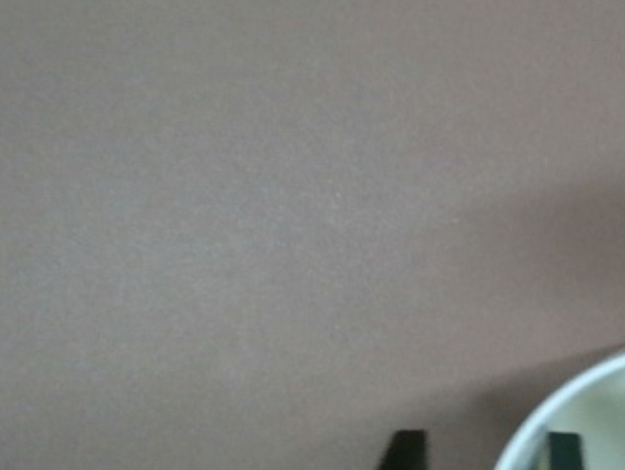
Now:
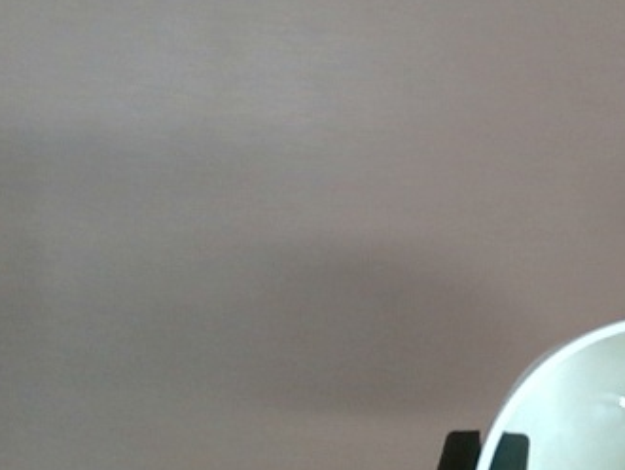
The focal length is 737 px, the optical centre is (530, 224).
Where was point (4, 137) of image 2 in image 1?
[300, 11]
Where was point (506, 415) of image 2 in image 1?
moved
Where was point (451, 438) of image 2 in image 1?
on the gripper
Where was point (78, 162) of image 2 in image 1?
[426, 4]
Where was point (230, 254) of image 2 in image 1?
out of view
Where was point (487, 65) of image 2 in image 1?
out of view
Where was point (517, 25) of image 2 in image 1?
out of view
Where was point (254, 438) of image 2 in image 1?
out of view
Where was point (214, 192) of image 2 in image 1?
out of view
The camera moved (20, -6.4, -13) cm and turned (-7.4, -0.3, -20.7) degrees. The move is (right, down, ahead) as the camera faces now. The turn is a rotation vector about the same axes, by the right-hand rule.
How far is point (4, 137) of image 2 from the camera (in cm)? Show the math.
Same point in image 1: (300, 11)
Lens distortion: too large to triangulate
Estimated depth ~ 32.3 cm
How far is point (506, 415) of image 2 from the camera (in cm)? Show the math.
Same point in image 1: it moved, so can't triangulate
Estimated depth ~ 15.3 cm
